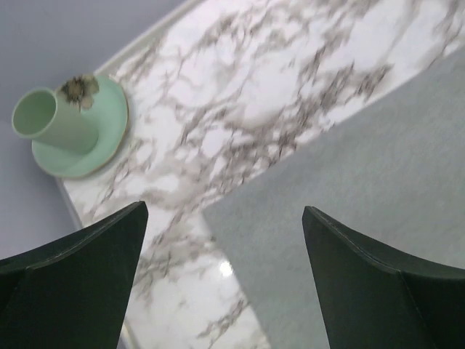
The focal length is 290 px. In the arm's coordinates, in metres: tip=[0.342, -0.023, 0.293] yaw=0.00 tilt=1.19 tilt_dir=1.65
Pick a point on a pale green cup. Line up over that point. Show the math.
Pale green cup: at (55, 132)
Where the gripper would land: (270, 248)
Gap right in the image ≈ -0.299 m
Gap up in the image ≈ 0.164 m
Image right, in the arm's axes = (cos(yaw), sin(yaw)) = (cos(0.00), sin(0.00)) = (1.000, 0.000)
Image up, in the arm's axes = (-sin(yaw), cos(yaw)) = (0.000, 1.000)
Move = gap right × image right + gap up × image up = -0.299 × (1.000, 0.000) + 0.164 × (0.000, 1.000) = (-0.299, 0.164) m
Target = tip + move = (0.342, -0.023) + (-0.299, 0.164) = (0.043, 0.141) m
Length of the move = √((-0.299)² + 0.164²) = 0.341 m
Already lined up (within 0.02 m)? 0.341 ≥ 0.02, so no
